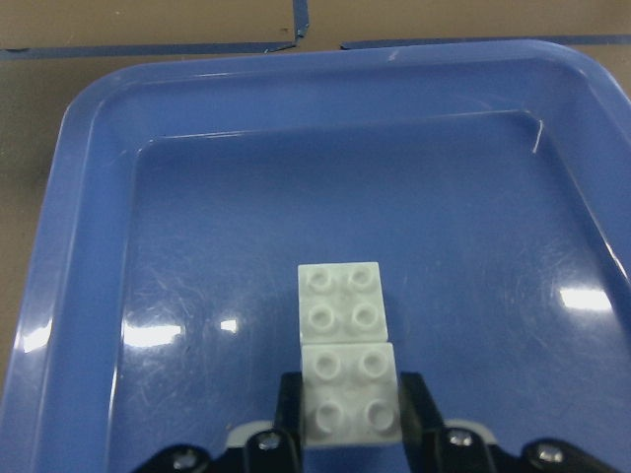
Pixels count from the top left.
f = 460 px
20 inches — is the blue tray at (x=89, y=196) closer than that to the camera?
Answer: yes
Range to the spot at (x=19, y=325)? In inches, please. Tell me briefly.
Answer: Depth: 6.2 inches.
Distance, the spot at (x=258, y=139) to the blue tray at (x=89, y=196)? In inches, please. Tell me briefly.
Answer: Estimated: 3.5 inches.
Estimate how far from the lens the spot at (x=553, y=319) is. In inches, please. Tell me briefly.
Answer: Close to 7.6 inches.
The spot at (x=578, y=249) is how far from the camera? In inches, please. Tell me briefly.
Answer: The depth is 8.3 inches.
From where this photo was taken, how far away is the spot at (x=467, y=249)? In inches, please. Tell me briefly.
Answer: Maybe 8.3 inches.
